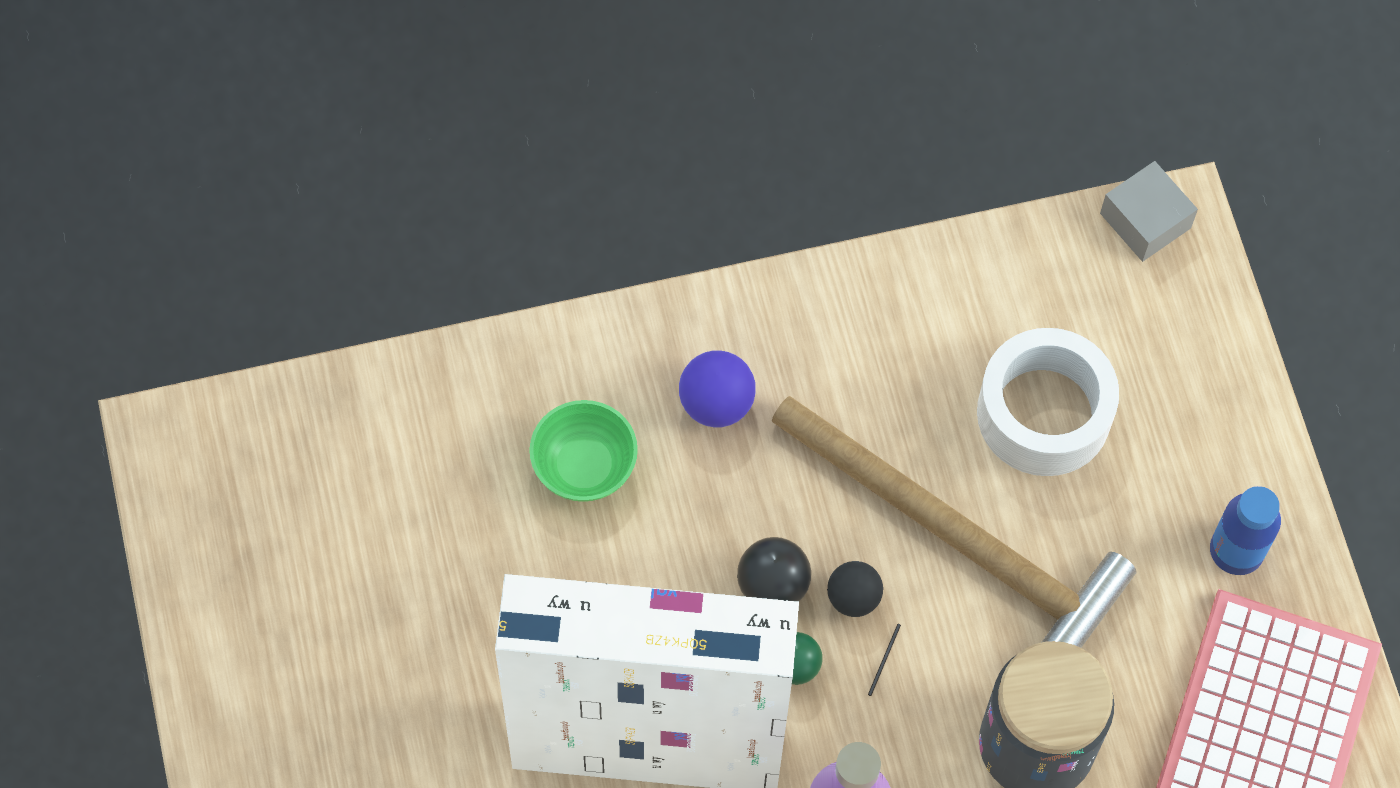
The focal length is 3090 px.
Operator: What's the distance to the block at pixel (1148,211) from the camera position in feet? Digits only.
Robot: 8.1
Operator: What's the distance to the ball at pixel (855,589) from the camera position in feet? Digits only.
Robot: 7.7
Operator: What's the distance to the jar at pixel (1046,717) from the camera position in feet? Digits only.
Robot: 7.3
